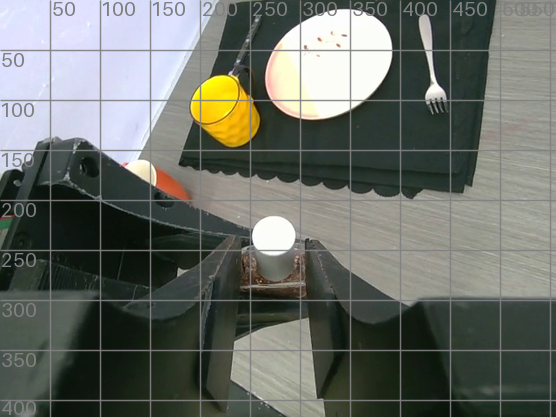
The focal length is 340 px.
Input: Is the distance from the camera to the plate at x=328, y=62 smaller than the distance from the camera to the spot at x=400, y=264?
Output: No.
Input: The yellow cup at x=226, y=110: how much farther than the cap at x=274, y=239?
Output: The gap is 0.398 m.
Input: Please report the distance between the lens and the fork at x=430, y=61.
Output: Roughly 0.491 m.
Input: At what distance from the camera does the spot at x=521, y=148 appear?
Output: Estimated at 0.420 m.
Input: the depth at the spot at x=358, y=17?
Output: That's 0.555 m.
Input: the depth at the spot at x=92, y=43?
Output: That's 0.588 m.
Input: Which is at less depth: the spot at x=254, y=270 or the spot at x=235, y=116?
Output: The spot at x=254, y=270 is closer to the camera.
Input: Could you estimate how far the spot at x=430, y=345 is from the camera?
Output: The depth is 0.037 m.
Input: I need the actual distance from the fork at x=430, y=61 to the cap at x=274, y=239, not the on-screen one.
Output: Best guess: 0.487 m.
